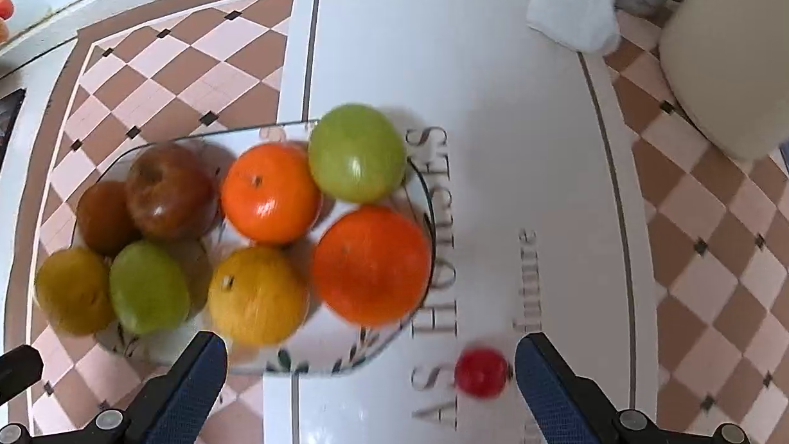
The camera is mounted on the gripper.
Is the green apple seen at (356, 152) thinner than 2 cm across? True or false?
False.

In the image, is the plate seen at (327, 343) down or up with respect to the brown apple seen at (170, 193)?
Down.

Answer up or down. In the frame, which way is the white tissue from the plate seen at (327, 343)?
Up.

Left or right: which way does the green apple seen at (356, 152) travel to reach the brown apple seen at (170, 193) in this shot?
Left.

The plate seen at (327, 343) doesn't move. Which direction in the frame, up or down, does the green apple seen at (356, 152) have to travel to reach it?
Down.

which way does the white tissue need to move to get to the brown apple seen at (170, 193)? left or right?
Left.

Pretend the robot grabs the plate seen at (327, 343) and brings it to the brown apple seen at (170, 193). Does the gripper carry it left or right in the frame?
Left.

